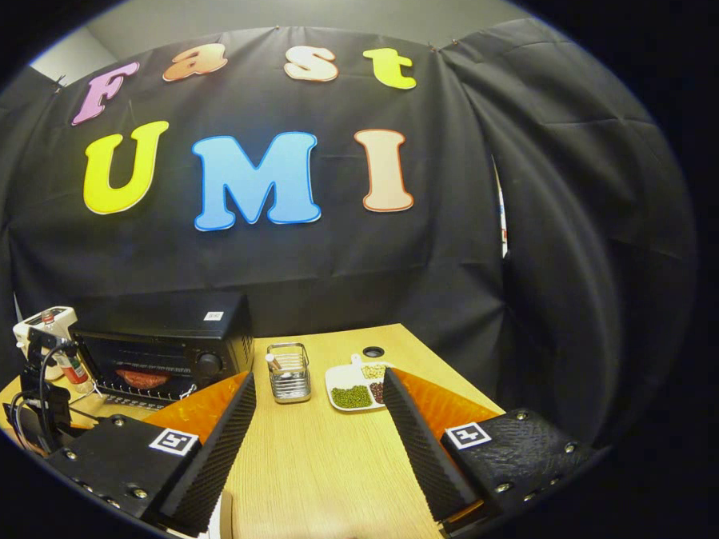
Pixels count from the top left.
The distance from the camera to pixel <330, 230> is 0.66 meters.
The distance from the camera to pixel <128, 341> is 0.26 meters.
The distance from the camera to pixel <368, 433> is 0.32 meters.
